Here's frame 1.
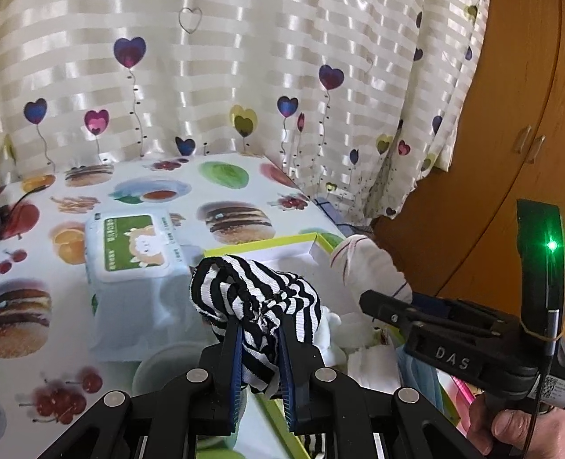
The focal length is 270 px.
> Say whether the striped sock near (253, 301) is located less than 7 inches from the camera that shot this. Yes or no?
yes
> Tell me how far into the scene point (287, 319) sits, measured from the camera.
~4.3 inches
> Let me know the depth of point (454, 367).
~4.2 inches
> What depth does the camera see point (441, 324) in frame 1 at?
~5.4 inches
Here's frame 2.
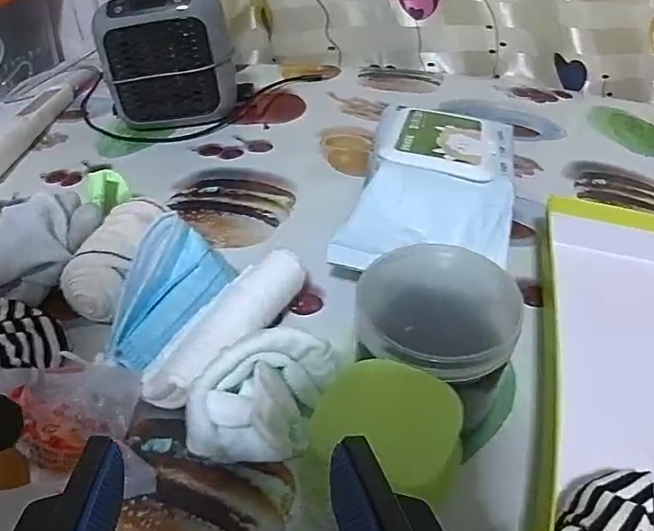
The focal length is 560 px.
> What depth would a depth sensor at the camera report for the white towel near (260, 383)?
~8.1 inches
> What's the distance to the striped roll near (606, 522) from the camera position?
~6.4 inches
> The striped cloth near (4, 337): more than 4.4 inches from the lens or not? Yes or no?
yes
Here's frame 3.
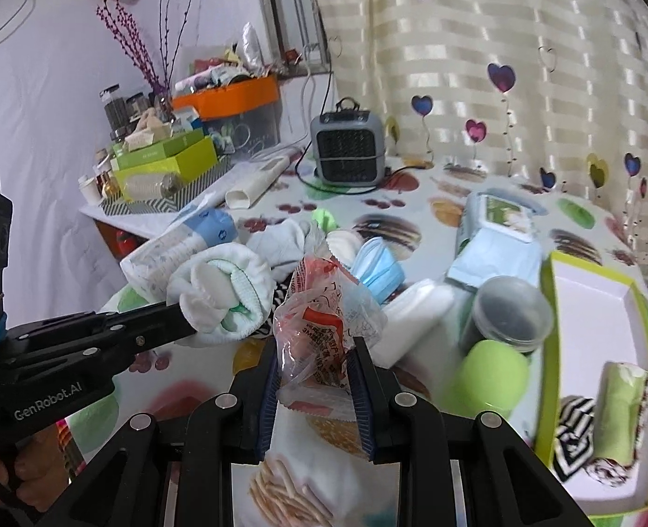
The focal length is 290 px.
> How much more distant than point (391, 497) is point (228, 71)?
~17.0 inches
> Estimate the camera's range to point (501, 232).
~9.4 inches
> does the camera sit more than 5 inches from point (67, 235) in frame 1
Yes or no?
yes
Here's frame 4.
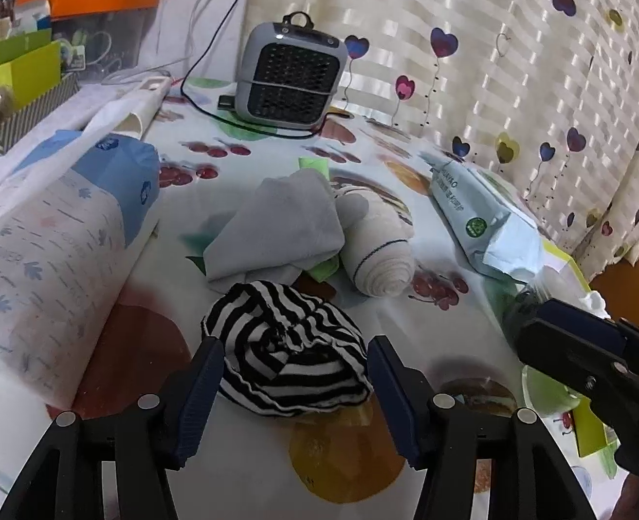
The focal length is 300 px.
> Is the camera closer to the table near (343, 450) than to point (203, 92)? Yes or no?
yes
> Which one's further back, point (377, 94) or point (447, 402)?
point (377, 94)
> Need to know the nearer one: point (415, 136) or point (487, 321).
point (487, 321)
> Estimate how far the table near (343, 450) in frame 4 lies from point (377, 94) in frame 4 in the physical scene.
~22.1 inches
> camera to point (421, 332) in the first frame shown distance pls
~4.9 inches
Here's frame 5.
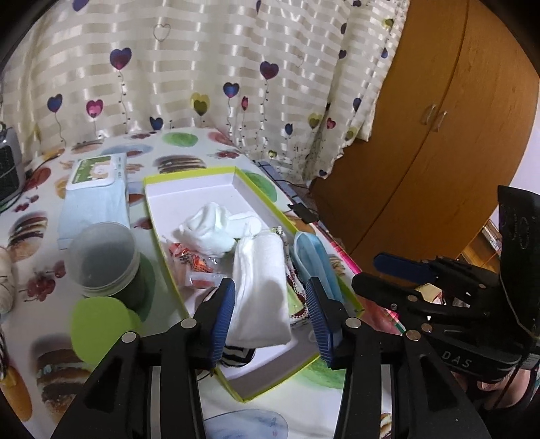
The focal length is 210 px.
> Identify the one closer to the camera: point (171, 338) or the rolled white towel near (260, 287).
point (171, 338)
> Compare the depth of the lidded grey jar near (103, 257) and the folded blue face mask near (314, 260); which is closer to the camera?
the lidded grey jar
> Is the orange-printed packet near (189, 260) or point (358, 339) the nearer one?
point (358, 339)
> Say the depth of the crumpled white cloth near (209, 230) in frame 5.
~7.3 inches
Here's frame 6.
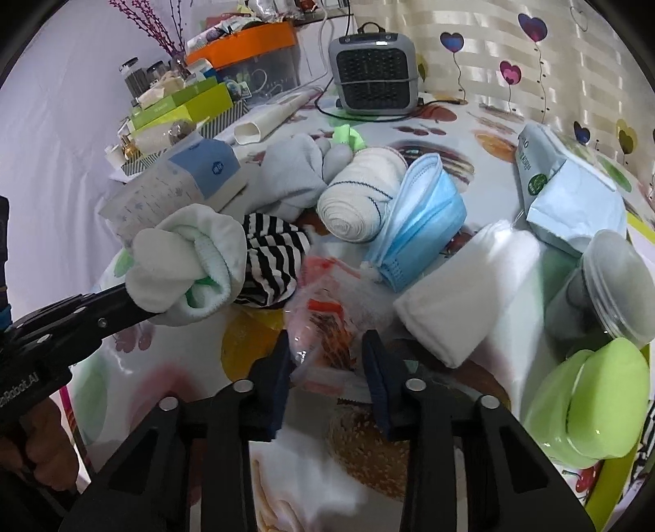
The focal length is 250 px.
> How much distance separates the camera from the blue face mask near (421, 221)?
~5.5 inches
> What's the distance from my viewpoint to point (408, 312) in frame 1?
~6.2 inches
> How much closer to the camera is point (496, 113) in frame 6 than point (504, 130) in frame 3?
7.2 inches
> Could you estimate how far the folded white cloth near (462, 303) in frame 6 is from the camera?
~4.6 inches
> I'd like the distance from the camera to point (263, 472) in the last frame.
~3.9 inches
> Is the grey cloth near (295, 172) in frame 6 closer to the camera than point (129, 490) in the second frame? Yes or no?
yes
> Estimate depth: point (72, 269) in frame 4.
~3.4 inches
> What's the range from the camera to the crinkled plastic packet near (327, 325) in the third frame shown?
~3.8 inches
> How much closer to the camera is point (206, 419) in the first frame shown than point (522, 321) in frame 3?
4.4 inches
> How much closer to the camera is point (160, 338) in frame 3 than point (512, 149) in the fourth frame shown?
18.1 inches
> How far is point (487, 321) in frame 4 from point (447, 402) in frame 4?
~7.4 inches
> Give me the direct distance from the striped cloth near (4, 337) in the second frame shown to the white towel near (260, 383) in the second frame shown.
~5.9 inches
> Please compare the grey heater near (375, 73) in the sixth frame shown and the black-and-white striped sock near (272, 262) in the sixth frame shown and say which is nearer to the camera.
the black-and-white striped sock
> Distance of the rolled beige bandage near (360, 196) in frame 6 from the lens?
~5.7 inches
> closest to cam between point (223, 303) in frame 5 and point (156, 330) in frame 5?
point (223, 303) in frame 5
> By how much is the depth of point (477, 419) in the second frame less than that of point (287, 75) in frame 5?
13.0 inches
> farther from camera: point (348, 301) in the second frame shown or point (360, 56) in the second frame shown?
point (360, 56) in the second frame shown
